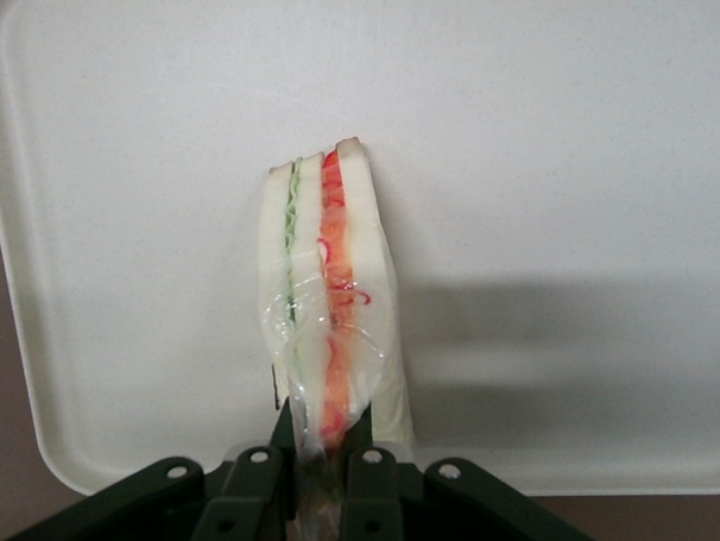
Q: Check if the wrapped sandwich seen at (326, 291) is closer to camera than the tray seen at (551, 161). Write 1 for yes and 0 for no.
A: 1
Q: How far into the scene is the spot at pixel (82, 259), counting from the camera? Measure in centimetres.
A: About 23.7 cm
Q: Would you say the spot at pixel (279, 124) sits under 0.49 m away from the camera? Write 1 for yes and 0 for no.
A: 1
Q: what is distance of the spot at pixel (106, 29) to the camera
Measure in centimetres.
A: About 21.7 cm
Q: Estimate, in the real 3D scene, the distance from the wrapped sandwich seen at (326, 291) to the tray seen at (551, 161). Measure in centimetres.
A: About 12.9 cm
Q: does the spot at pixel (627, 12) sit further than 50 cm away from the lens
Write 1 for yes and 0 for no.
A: 0
